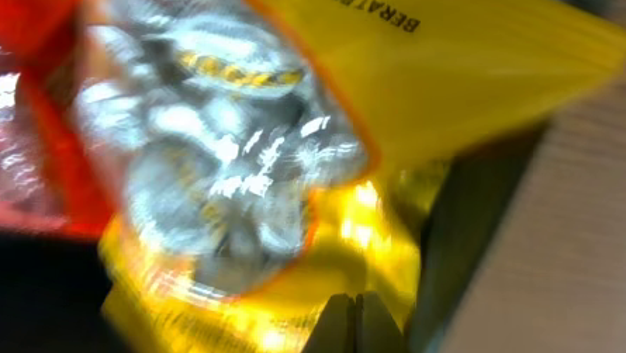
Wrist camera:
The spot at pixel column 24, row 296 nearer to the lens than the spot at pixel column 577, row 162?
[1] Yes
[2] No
2
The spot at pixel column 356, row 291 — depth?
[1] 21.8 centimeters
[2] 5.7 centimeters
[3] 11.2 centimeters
3
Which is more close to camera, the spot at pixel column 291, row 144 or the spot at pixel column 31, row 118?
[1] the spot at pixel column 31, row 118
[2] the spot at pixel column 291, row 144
2
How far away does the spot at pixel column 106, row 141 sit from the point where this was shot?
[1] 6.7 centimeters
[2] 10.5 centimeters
2
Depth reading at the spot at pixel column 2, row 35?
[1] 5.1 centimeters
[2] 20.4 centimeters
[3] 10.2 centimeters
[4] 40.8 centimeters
3
